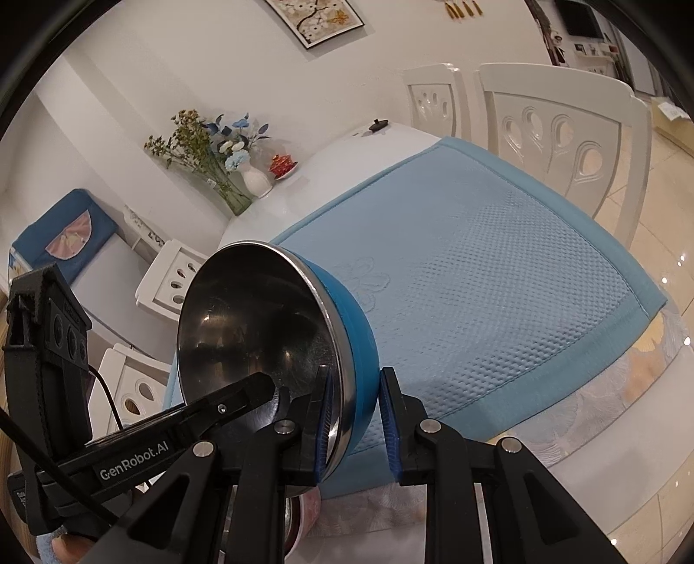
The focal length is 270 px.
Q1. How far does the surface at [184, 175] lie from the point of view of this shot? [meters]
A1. 0.81m.

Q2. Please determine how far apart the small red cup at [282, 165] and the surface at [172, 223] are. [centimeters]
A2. 50cm.

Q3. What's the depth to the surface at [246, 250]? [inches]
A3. 5in.

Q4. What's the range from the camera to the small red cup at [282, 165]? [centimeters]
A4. 89cm.

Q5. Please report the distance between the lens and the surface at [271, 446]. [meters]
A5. 0.07m.

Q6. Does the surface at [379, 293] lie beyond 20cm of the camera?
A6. Yep.

